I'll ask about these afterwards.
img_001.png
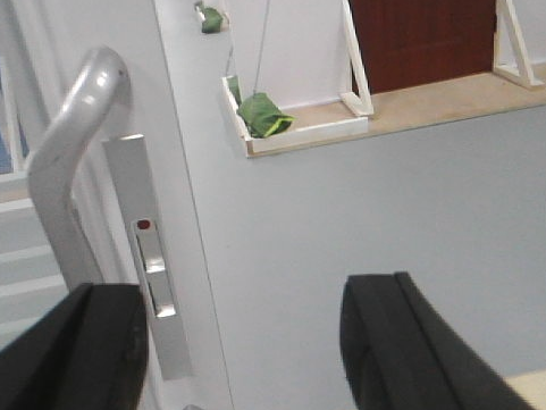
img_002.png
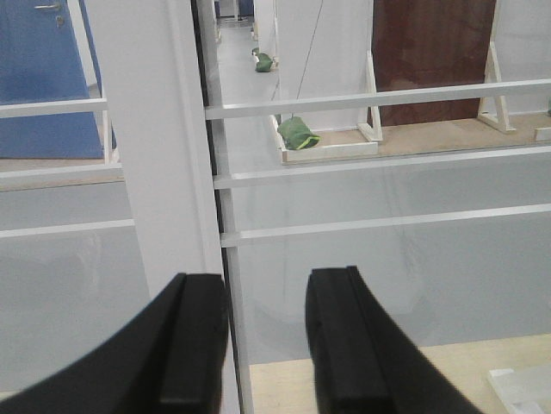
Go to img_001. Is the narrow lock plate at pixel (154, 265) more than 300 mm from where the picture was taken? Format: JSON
{"result": true}
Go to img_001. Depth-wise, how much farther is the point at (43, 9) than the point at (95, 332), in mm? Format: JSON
{"result_mm": 223}
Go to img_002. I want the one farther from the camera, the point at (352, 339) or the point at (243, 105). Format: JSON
{"result": "point at (243, 105)"}
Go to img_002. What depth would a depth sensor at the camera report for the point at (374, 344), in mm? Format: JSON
{"result_mm": 84}
